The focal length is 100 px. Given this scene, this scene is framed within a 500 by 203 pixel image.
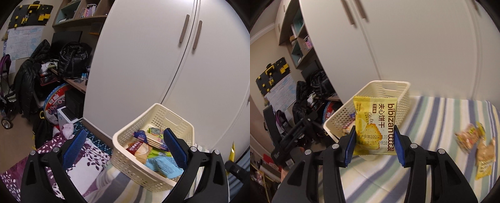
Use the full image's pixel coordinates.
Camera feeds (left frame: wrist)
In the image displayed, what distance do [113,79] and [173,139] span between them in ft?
1.437

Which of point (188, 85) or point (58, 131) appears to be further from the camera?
point (58, 131)

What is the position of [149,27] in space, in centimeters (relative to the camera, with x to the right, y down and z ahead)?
(11.0, -33.0, 31.7)

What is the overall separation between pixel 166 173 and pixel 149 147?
100 mm

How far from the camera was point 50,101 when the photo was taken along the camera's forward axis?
0.672 metres

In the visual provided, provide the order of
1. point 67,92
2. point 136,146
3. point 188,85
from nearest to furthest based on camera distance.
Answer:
point 136,146 → point 188,85 → point 67,92

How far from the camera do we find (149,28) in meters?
0.318

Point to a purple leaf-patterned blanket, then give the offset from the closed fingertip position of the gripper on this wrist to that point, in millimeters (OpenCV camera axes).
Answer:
(87, 162), offset (-229, 347, 363)

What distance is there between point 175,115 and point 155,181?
26.7 centimetres

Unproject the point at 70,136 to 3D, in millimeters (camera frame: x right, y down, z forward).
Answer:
(-379, 242, 582)

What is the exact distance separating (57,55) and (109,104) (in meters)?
1.087

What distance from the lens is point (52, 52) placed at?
97.6 cm

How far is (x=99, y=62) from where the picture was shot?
0.485 metres

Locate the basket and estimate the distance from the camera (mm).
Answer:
[129, 157], 139 mm

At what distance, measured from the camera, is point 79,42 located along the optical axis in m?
0.717

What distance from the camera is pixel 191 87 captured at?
32.6 centimetres

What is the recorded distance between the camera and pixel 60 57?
1.966 ft

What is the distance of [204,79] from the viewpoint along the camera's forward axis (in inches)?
11.27

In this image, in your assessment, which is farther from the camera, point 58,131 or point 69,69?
point 58,131
